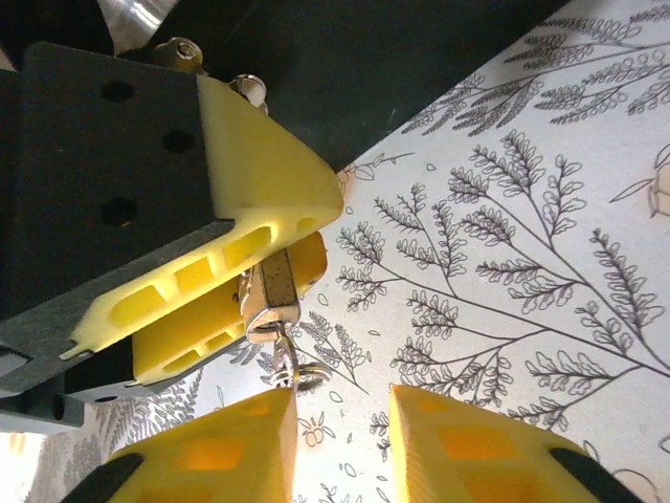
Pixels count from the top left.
estimated depth of the spot at x=173, y=53 - 10.5 cm
dist the spot at x=635, y=96 to the spot at x=246, y=104 - 9.7 cm
further back: the spot at x=246, y=104 or the spot at x=296, y=479 - The spot at x=296, y=479
the spot at x=542, y=213 distance to camera - 11.2 cm
